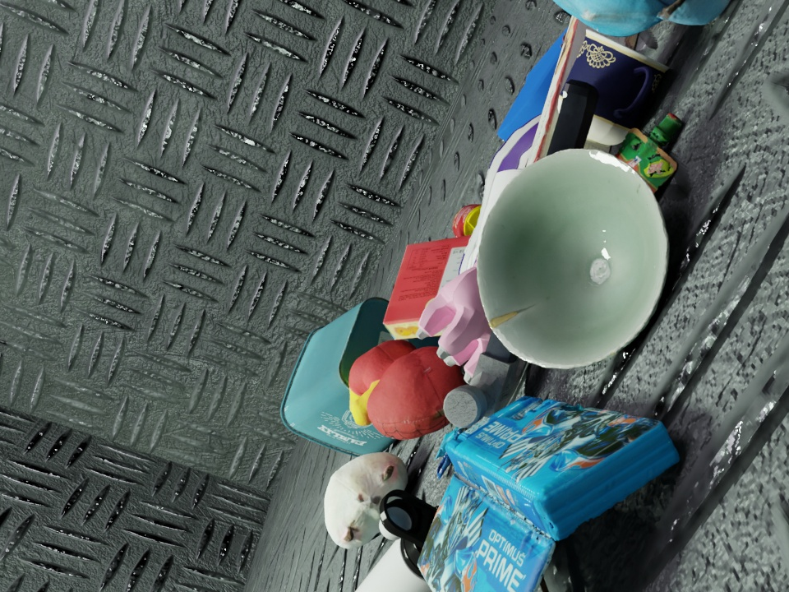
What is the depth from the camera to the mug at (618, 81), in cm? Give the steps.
Opposite edges: (632, 49), (587, 141)
Actual size across the line of sight ≈ 9.6 cm
Size in the image = √((632 - 587)² + (141 - 49)²) = 102 px
Focal length ≈ 750 px
Depth = focal length × actual size / size in the image = 750 × 9.6 / 102 = 70.6 cm
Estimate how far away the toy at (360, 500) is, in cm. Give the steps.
Opposite edges: (389, 452), (337, 545)
Actual size across the line of sight ≈ 14.7 cm
Size in the image = √((389 - 337)² + (545 - 452)²) = 107 px
Depth = focal length × actual size / size in the image = 750 × 14.7 / 107 = 103.0 cm
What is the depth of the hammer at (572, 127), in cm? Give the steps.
Opposite edges: (594, 87), (462, 429)
Actual size across the line of sight ≈ 33.3 cm
Size in the image = √((594 - 462)² + (429 - 87)²) = 367 px
Depth = focal length × actual size / size in the image = 750 × 33.3 / 367 = 68.1 cm
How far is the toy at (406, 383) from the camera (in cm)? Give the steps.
Opposite edges: (347, 383), (464, 382)
Actual size across the line of sight ≈ 14.6 cm
Size in the image = √((464 - 347)² + (383 - 382)²) = 117 px
Depth = focal length × actual size / size in the image = 750 × 14.6 / 117 = 93.6 cm
